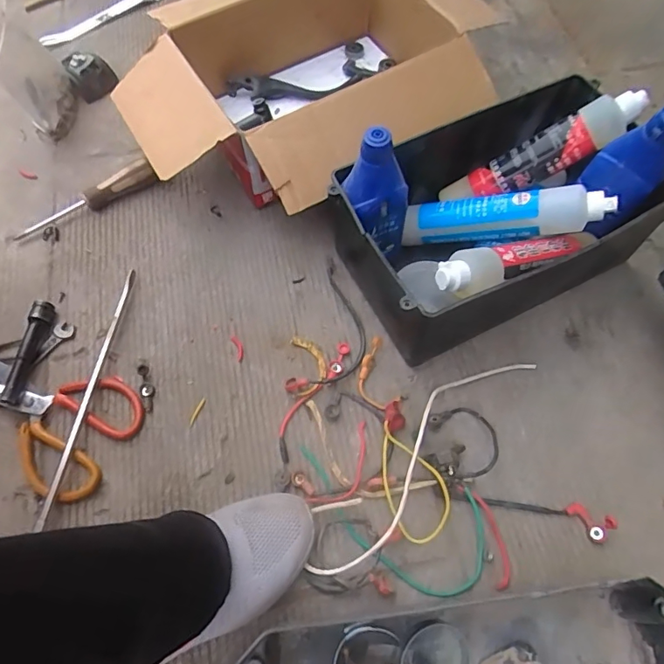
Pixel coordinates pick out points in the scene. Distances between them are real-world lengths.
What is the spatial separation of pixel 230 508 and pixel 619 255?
52.7 cm

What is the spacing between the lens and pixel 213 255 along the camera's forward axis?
0.659m

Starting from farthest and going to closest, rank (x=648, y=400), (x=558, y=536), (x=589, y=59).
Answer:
(x=589, y=59) > (x=648, y=400) > (x=558, y=536)

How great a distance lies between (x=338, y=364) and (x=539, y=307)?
0.260 meters

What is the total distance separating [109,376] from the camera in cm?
57.7

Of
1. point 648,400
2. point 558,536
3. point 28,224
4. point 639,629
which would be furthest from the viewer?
point 28,224

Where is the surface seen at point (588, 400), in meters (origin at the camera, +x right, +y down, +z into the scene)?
(0.292, 0.078, 0.562)

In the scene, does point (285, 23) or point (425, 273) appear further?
point (285, 23)

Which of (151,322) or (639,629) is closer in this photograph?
(639,629)

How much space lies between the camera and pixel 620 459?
0.531 metres

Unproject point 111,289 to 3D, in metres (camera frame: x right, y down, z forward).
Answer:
(-0.281, -0.054, 0.628)

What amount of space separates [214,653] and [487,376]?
15.54 inches

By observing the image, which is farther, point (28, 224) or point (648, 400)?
point (28, 224)

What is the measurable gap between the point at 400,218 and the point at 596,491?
0.358 m

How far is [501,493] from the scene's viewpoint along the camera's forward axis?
0.512m

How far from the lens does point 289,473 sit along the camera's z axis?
0.526m

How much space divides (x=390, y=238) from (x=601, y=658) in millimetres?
463

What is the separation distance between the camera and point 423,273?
0.564 metres

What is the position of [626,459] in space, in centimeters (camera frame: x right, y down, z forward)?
(31.7, 13.8, 53.1)

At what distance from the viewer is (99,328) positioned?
1.990 feet

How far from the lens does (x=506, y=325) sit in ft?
1.985

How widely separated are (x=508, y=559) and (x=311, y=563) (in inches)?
7.75

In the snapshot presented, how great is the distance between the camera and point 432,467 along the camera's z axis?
49.4cm
